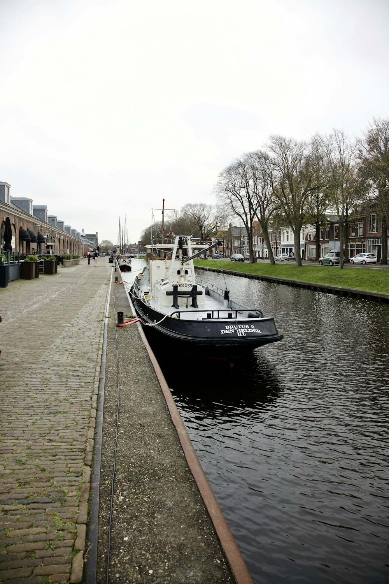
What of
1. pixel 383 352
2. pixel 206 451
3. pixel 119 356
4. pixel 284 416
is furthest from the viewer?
pixel 383 352

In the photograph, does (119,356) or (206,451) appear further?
(119,356)

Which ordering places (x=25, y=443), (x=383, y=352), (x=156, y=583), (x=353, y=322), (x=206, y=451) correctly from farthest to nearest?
1. (x=353, y=322)
2. (x=383, y=352)
3. (x=206, y=451)
4. (x=25, y=443)
5. (x=156, y=583)

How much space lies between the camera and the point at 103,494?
4.58 meters

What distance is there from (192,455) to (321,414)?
4619 millimetres

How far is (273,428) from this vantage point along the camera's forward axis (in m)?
8.23

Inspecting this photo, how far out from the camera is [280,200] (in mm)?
45219

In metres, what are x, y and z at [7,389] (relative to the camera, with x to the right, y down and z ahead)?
(-3.64, 1.90, 7.59)

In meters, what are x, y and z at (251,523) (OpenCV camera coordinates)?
(0.79, 3.18, 5.38)

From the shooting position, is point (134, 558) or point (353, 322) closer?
point (134, 558)

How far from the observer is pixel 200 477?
16.2 ft

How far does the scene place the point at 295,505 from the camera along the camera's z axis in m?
5.77

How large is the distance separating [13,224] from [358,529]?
39.6m

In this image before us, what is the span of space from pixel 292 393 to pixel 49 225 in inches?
2168

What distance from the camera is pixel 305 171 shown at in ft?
135

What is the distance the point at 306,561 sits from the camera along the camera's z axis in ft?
15.7

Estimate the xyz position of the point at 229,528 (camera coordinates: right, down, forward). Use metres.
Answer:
(0.47, 3.15, 5.21)

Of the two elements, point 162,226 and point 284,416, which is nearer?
point 284,416

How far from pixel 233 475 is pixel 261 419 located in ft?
7.85

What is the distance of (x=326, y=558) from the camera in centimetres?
484

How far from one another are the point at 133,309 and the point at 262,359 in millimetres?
7538

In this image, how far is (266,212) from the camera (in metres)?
76.9

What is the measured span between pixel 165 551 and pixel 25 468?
2.19 meters
